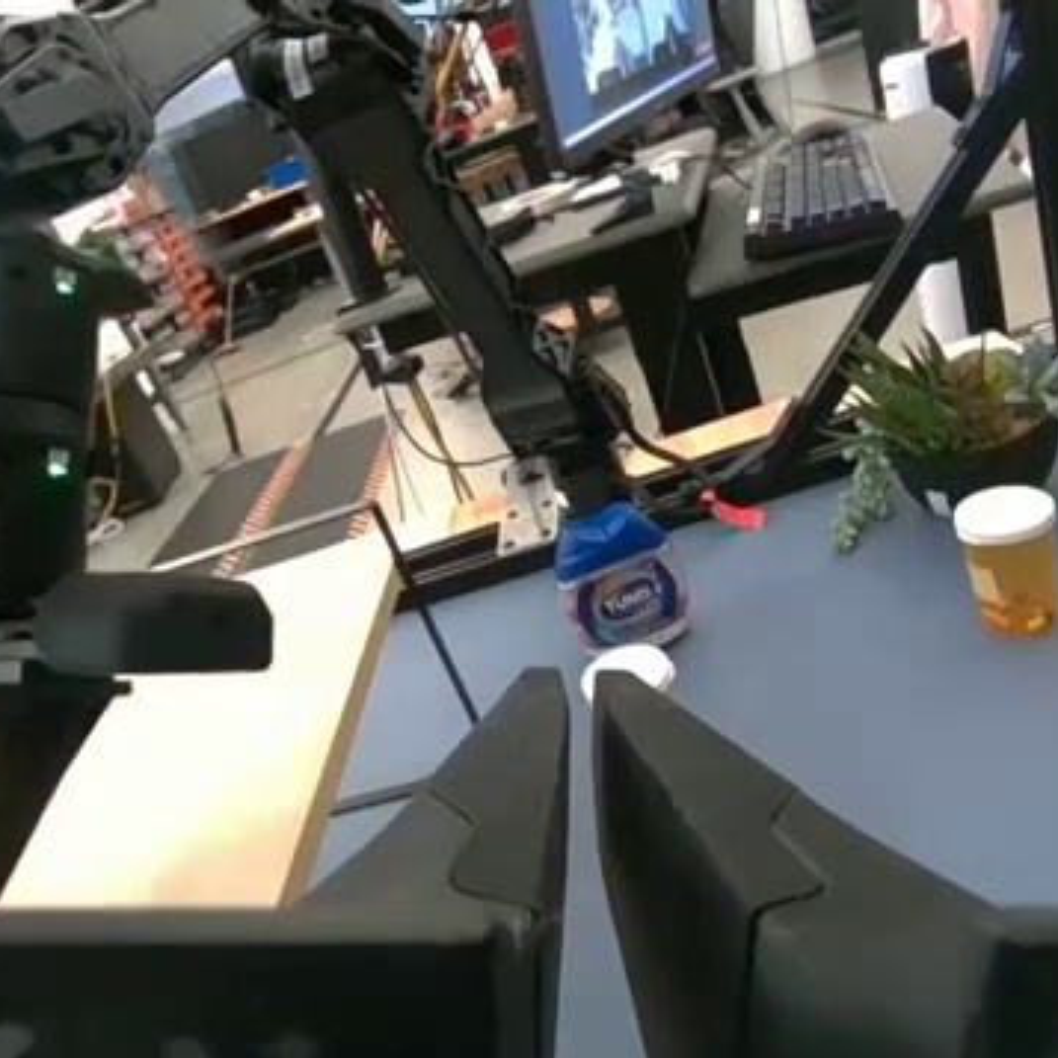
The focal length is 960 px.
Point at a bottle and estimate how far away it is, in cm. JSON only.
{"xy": [617, 576], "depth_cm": 57.2}
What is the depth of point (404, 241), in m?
0.579
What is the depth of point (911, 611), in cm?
53.2
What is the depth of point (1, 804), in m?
0.290
